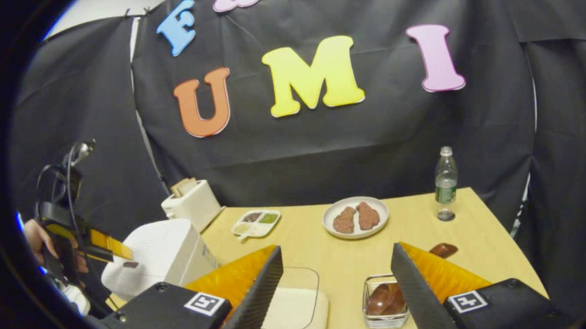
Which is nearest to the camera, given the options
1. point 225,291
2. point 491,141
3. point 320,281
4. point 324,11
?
point 225,291

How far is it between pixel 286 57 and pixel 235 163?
1.714 feet

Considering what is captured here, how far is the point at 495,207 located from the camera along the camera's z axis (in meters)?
0.644

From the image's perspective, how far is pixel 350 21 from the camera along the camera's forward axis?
2.115 ft

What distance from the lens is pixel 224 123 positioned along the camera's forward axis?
880 millimetres

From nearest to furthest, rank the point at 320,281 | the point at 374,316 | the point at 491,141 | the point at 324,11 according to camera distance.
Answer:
the point at 374,316 < the point at 320,281 < the point at 491,141 < the point at 324,11

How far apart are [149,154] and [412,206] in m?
1.121

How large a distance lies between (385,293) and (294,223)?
45.7 centimetres

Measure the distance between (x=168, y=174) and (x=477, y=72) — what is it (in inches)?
56.63

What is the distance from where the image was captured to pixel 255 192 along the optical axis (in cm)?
92.9

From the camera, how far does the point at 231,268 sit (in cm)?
11.3

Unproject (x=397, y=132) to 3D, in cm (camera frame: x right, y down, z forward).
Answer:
(35.6, -12.7, 69.3)

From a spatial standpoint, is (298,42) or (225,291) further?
(298,42)

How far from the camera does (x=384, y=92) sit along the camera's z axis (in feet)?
2.220

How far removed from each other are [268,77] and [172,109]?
487 millimetres

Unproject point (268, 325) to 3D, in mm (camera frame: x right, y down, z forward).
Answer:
(-65, 338, 305)

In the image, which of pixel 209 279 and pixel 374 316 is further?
pixel 374 316

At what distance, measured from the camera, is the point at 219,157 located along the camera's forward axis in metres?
0.926

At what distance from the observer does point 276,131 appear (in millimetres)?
836

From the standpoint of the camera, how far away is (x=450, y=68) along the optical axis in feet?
1.823

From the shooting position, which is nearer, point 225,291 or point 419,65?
point 225,291

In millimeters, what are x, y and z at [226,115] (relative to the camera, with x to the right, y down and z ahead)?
(-283, -224, 871)

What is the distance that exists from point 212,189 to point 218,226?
231mm
